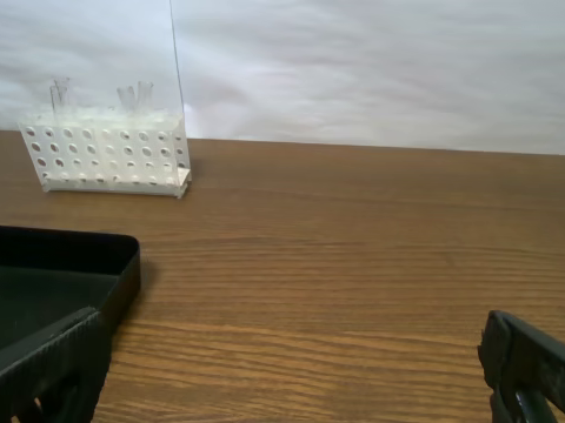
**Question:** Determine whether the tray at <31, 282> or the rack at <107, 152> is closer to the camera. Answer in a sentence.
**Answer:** The tray is the nearer one.

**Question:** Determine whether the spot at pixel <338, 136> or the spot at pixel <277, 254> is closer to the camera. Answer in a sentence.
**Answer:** The spot at pixel <277, 254> is the nearer one.

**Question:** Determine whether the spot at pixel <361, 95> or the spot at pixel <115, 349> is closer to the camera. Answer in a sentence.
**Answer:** The spot at pixel <115, 349> is the nearer one.

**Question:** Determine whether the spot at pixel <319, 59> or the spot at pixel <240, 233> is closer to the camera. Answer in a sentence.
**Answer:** The spot at pixel <240, 233> is the nearer one.

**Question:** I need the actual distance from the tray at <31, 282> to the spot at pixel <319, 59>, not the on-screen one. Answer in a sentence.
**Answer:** They're about 45.0 centimeters apart.

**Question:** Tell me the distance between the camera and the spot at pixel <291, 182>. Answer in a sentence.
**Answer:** The camera is 51.4 centimeters from the spot at pixel <291, 182>.

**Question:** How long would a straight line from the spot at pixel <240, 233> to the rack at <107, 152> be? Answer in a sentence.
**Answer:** That's roughly 18.7 centimeters.

